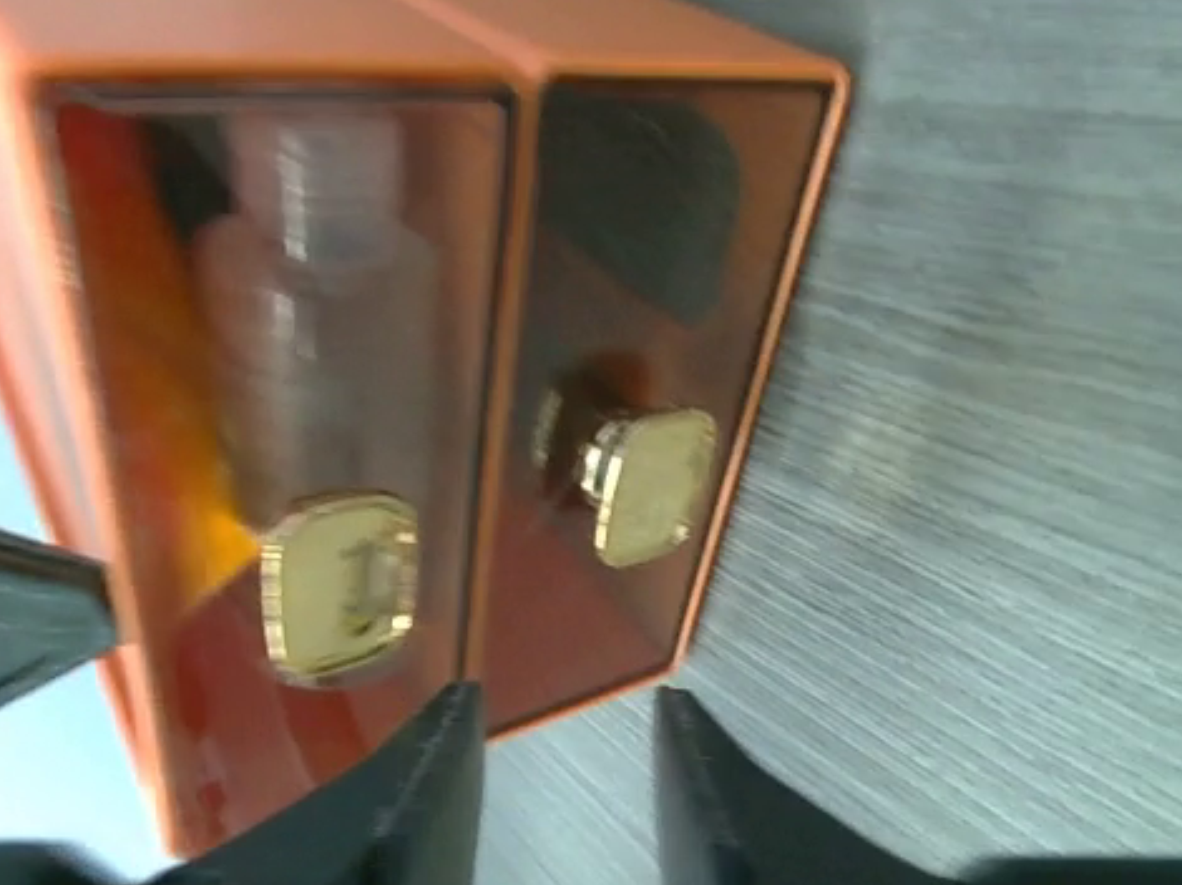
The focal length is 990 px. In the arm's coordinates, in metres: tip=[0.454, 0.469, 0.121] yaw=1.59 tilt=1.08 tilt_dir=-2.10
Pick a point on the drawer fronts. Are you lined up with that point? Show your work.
Drawer fronts: pixel (401, 413)
Where the gripper would land if lowered straight down: (976, 578)
Error right in the image ≈ -0.057 m
Error up in the image ≈ 0.033 m
Image right, in the arm's axes = (cos(yaw), sin(yaw)) = (cos(1.59), sin(1.59)) = (-0.019, 1.000)
Image up, in the arm's axes = (-sin(yaw), cos(yaw)) = (-1.000, -0.019)
Move = error right * image right + error up * image up = -0.057 * (-0.019, 1.000) + 0.033 * (-1.000, -0.019) = (-0.032, -0.058) m
Target = tip + move = (0.454, 0.469) + (-0.032, -0.058) = (0.422, 0.411) m
Distance to move = sqrt((-0.032)^2 + (-0.058)^2) = 0.066 m
Lined up (within 0.02 m)? 0.066 >= 0.02, so no
